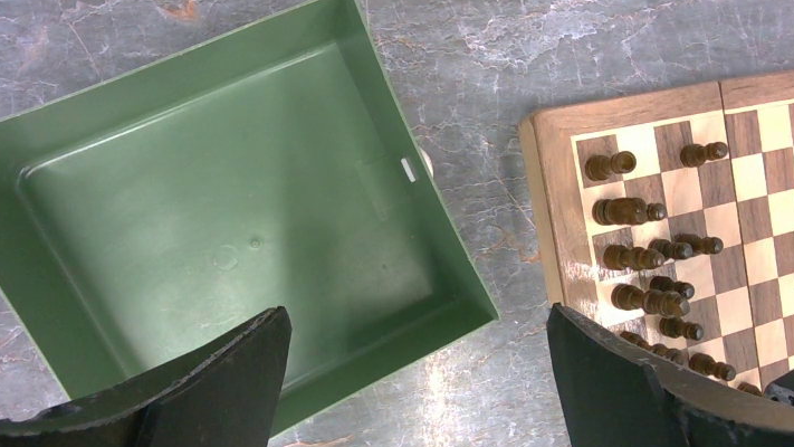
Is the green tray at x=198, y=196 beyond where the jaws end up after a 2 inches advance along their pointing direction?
yes
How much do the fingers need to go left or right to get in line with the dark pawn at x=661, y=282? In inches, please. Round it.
right by 6 inches
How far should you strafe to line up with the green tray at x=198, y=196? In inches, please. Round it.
left by 5 inches
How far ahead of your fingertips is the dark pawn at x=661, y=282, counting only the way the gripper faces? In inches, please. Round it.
about 4 inches
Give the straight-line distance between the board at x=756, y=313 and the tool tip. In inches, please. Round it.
about 12 inches
